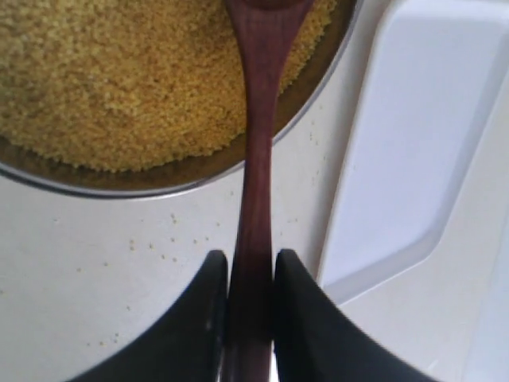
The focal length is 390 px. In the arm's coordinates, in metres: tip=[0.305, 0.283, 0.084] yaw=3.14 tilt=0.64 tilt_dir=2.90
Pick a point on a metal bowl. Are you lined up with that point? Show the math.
Metal bowl: pixel (21, 166)
Going straight down, the gripper lands at: (134, 163)
Gap right in the picture ≈ -0.048 m
Gap up in the picture ≈ 0.039 m
Picture right, in the arm's axes = (cos(yaw), sin(yaw)) = (cos(3.14), sin(3.14)) = (-1.000, 0.002)
Picture up, in the arm's axes = (-sin(yaw), cos(yaw)) = (-0.002, -1.000)
Move = gap right * picture right + gap up * picture up = -0.048 * (-1.000, 0.002) + 0.039 * (-0.002, -1.000) = (0.048, -0.039) m
New position = tip + move = (0.305, 0.283) + (0.048, -0.039) = (0.353, 0.244) m
Length of the move = sqrt(0.048^2 + (-0.039)^2) = 0.062 m
Lined up (within 0.02 m)? 0.062 >= 0.02, so no
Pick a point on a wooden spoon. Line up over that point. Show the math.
Wooden spoon: pixel (266, 24)
Going straight down, the gripper lands at: (134, 163)
Gap right in the picture ≈ 0.015 m
Gap up in the picture ≈ 0.071 m
Picture right, in the arm's axes = (cos(yaw), sin(yaw)) = (cos(3.14), sin(3.14)) = (-1.000, 0.002)
Picture up, in the arm's axes = (-sin(yaw), cos(yaw)) = (-0.002, -1.000)
Move = gap right * picture right + gap up * picture up = 0.015 * (-1.000, 0.002) + 0.071 * (-0.002, -1.000) = (-0.015, -0.071) m
New position = tip + move = (0.305, 0.283) + (-0.015, -0.071) = (0.290, 0.212) m
Length of the move = sqrt((-0.015)^2 + (-0.071)^2) = 0.073 m
Lined up already (within 0.02 m)? 0.073 >= 0.02, so no
